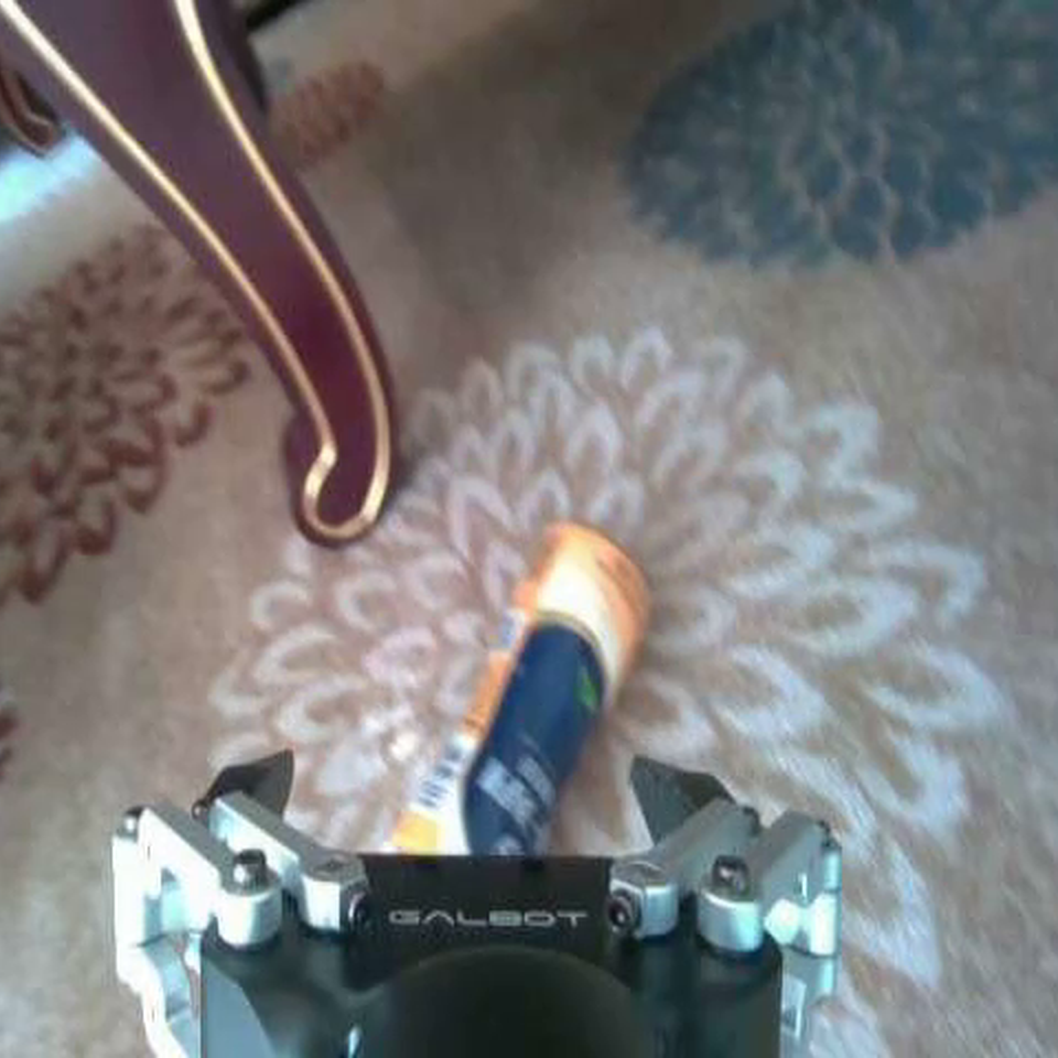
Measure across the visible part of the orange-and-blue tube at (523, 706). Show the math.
Real size ~ 5.5 cm
Opposite edges: (477, 683), (587, 739)
Apparent size = sqrt((587 - 477)**2 + (739 - 683)**2) = 123 px
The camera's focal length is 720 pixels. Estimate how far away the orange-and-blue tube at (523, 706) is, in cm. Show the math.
Distance from the camera = focal length * real size / apparent size = 720 * 5.5 / 123 = 32.2 cm
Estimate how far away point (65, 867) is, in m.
0.443
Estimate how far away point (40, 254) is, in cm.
110.9
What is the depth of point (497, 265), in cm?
64.5
